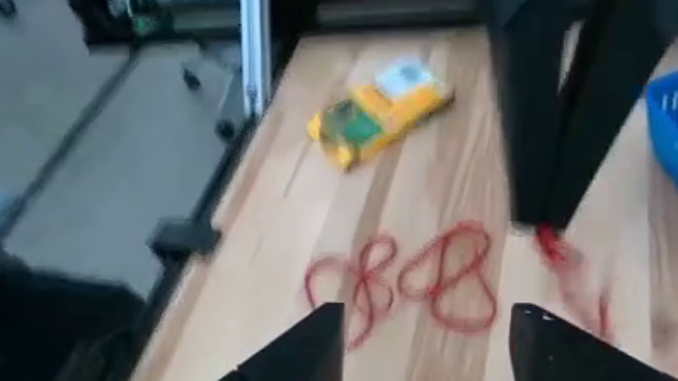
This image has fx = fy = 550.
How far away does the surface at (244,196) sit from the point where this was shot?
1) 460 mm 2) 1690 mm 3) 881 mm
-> 1
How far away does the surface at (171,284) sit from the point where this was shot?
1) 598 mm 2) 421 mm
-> 2
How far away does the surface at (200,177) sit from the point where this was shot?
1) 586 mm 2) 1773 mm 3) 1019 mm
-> 2
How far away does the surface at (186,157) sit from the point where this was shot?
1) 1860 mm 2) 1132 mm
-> 1
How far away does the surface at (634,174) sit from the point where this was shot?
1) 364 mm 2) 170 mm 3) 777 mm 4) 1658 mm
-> 1
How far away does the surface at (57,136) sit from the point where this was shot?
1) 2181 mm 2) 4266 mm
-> 1
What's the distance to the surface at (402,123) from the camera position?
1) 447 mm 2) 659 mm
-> 1
